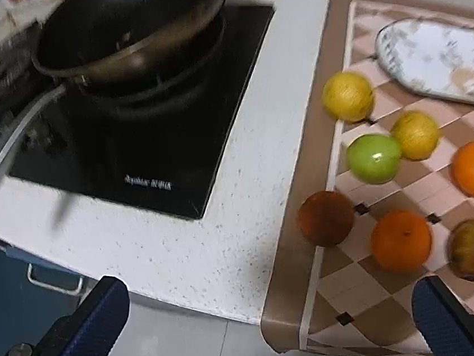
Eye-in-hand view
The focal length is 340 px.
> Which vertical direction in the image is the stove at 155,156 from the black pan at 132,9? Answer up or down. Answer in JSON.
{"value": "down"}
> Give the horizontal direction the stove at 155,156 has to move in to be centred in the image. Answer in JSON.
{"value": "right"}
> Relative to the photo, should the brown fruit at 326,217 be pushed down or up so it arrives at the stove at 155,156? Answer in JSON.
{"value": "up"}
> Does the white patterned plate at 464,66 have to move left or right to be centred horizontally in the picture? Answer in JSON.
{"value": "left"}
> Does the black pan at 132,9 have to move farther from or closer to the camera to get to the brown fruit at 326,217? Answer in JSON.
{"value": "closer"}
